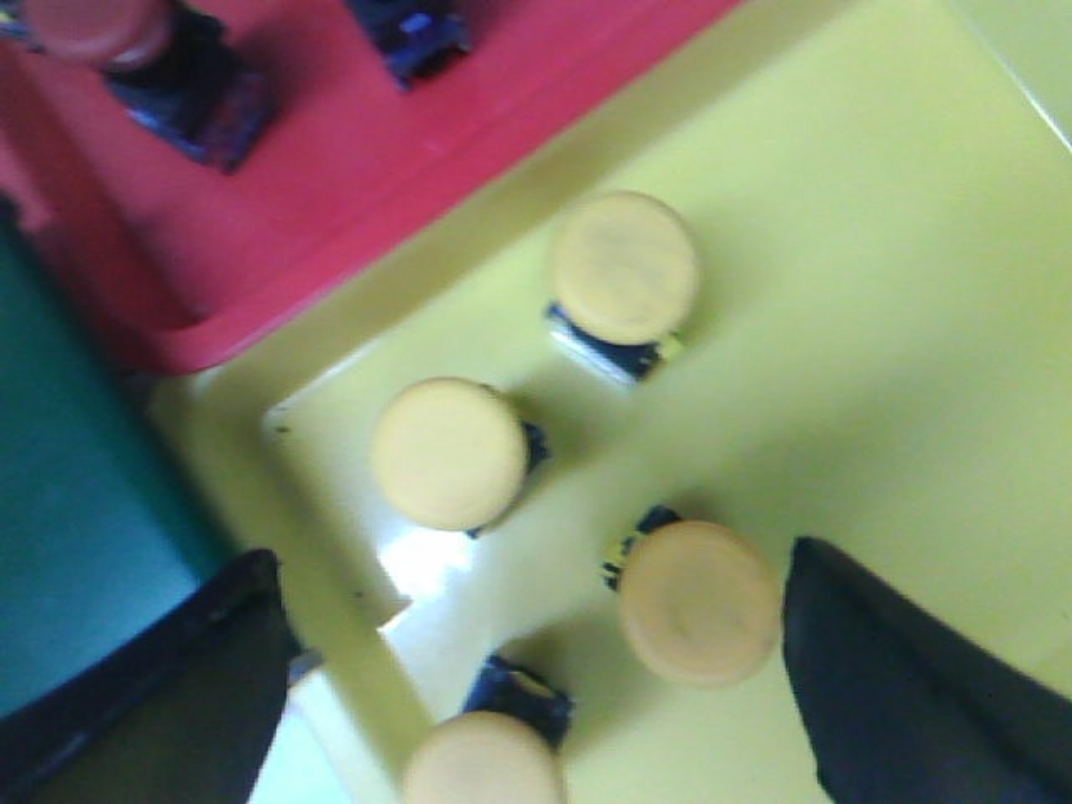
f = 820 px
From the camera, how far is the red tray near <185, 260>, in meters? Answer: 0.291 meters
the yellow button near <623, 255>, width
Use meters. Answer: 0.037 meters
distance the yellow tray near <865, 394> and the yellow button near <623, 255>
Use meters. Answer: 0.113 meters
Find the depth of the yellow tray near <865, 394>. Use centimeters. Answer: 27.1 centimeters
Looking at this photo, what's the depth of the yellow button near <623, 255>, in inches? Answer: 8.1 inches
